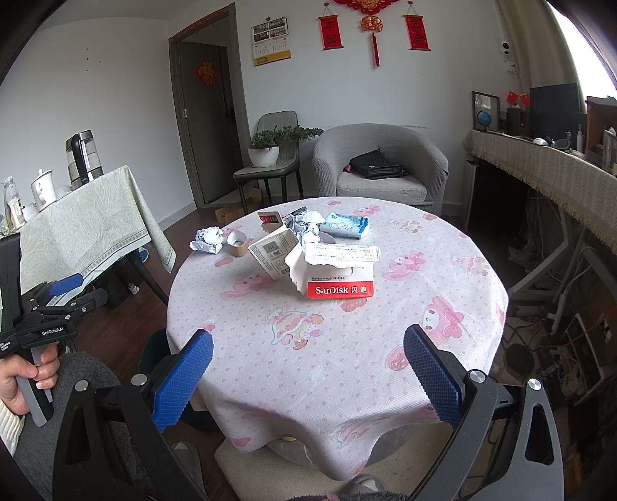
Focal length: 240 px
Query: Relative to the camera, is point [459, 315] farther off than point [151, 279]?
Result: nope
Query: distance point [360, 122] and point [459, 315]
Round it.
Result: 66 inches
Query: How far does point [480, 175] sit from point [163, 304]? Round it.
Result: 80 inches
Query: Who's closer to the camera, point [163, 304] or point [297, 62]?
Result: point [163, 304]
